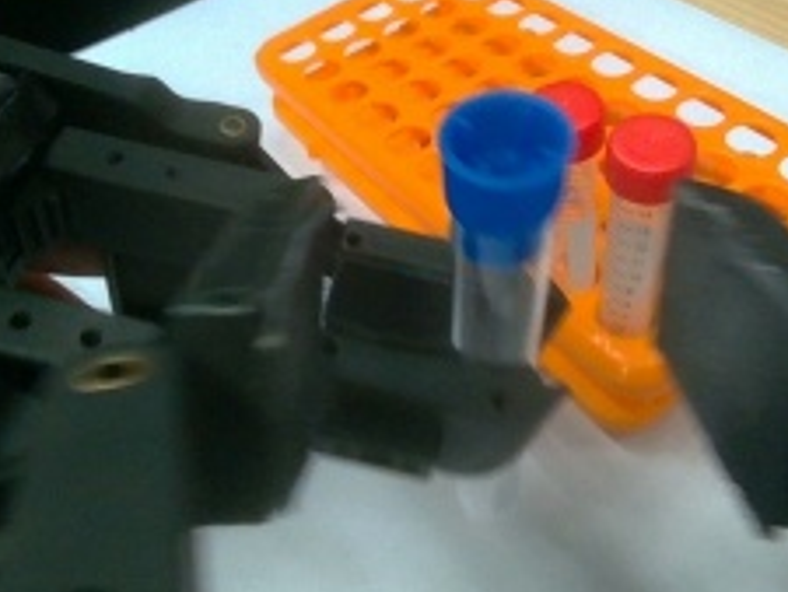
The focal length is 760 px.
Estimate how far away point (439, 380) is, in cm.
11.4
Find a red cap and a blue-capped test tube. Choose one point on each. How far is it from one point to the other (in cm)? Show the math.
Red cap: pixel (649, 152), depth ~ 17.5 cm
Blue-capped test tube: pixel (506, 134), depth ~ 9.4 cm
Difference in the image plane ~ 4.3 cm
Depth difference = 17.5 - 9.4 = 8.1 cm
Total distance = sqrt(difference in the image plane**2 + depth difference**2) = sqrt(4.3**2 + 8.1**2) = 9.2 cm
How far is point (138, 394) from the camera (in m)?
0.066
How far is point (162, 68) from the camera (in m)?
0.447
